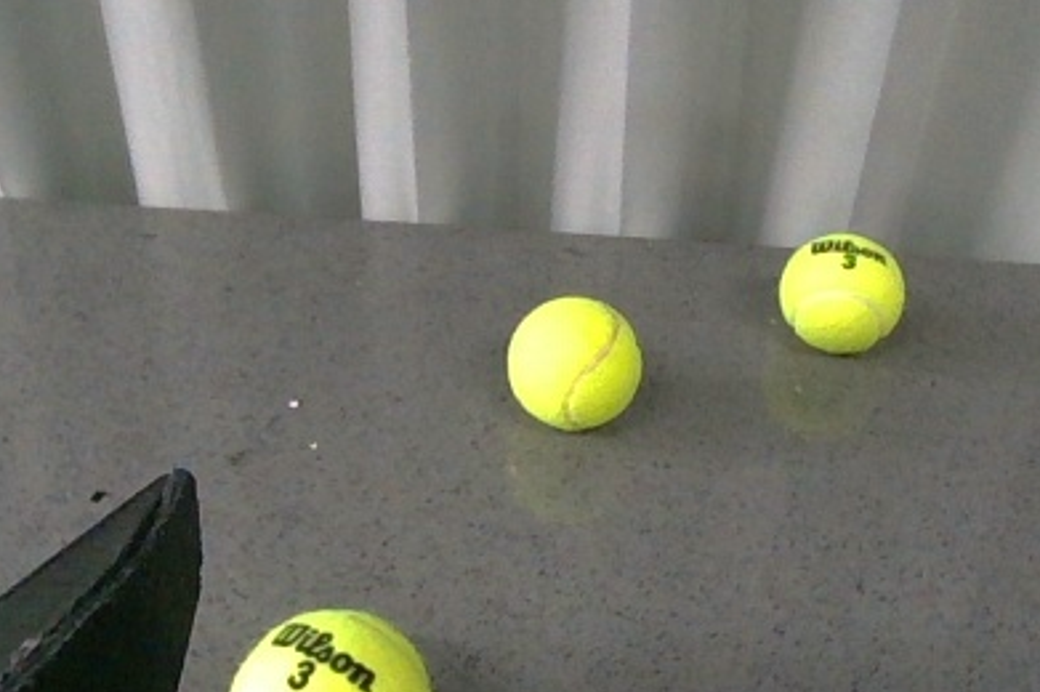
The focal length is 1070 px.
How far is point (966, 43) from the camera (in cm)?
65.2
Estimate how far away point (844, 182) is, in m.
0.686
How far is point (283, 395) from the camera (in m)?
0.551
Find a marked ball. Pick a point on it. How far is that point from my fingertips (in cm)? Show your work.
Where the fingertips would meet: pixel (621, 519), depth: about 10.2 cm
Marked ball: pixel (839, 291), depth: about 58.7 cm
Forward = object depth - fingertip depth = 58.7 - 10.2 = 48.5 cm
Right of the fingertips: about 16.3 cm
Down from the fingertips: about -2.3 cm
Distance = sqrt(forward^2 + right^2 + down^2) = sqrt(48.5^2 + 16.3^2 + (-2.3)^2) = 51.2 cm
